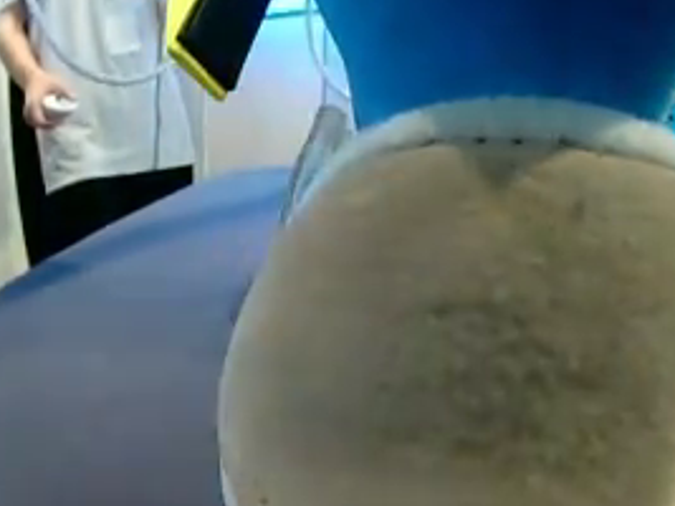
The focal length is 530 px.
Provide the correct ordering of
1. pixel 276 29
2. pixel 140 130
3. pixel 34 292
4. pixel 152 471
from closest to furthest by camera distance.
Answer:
pixel 152 471
pixel 34 292
pixel 140 130
pixel 276 29

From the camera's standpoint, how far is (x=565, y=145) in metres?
0.050

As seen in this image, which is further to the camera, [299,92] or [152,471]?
[299,92]

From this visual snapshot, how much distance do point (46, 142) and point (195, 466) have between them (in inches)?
39.22

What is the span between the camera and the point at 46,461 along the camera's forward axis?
19.1cm

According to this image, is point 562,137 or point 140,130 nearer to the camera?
point 562,137

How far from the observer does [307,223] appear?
61 millimetres

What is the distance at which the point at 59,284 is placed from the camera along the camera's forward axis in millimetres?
414

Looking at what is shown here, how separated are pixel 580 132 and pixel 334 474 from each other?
4.5 centimetres

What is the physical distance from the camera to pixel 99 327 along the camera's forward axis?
0.320 meters

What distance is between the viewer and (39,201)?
3.252 feet

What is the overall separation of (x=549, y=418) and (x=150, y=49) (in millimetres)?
1229

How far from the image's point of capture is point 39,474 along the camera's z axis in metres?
0.183

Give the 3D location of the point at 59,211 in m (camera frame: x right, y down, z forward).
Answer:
(-0.585, -0.101, 0.999)

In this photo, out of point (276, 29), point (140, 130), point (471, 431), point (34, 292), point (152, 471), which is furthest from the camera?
point (276, 29)

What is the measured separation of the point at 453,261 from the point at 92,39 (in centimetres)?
115.4

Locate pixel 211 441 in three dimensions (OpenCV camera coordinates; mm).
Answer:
(-54, 73, 202)

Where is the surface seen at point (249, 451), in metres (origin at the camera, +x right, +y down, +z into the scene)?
(-0.011, 0.023, 0.060)

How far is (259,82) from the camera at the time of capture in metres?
1.914

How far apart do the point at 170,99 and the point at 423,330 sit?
4.029 ft

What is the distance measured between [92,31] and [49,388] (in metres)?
0.961

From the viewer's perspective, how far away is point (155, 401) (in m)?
0.235

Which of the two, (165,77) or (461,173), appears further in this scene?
(165,77)
